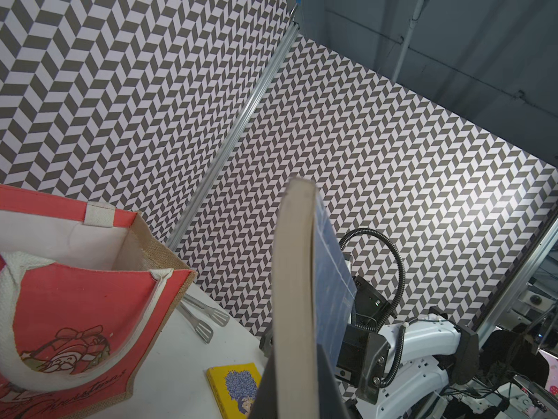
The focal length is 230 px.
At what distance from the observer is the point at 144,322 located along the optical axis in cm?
30.1

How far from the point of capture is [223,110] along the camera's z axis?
2.691ft

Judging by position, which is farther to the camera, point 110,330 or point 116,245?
point 116,245

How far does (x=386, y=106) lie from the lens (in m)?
0.816

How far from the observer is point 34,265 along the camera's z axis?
199 millimetres

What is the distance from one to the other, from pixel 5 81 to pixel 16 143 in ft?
0.321

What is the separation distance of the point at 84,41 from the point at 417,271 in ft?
3.195

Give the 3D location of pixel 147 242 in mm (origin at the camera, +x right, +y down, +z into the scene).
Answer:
(-211, 50, 363)

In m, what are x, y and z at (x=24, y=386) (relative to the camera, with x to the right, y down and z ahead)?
(-0.266, 0.172, 0.224)

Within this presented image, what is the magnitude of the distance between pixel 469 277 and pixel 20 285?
97.4 centimetres

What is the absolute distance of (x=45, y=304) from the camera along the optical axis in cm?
21.8

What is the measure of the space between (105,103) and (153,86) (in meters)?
0.122

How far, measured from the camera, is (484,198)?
743mm

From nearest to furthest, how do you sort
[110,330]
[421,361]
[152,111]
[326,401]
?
[326,401] < [110,330] < [421,361] < [152,111]

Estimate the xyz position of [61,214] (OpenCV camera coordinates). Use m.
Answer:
(-0.303, 0.007, 0.310)

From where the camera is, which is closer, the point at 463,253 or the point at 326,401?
the point at 326,401

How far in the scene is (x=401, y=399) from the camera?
1.446ft

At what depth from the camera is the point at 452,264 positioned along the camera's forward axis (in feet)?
2.432

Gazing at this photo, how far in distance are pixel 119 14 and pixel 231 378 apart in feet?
2.390

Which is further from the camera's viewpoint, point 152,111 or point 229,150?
point 229,150

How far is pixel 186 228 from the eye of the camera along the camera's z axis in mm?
879

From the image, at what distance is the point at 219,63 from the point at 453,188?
80.0 centimetres

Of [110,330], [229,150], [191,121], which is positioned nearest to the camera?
[110,330]
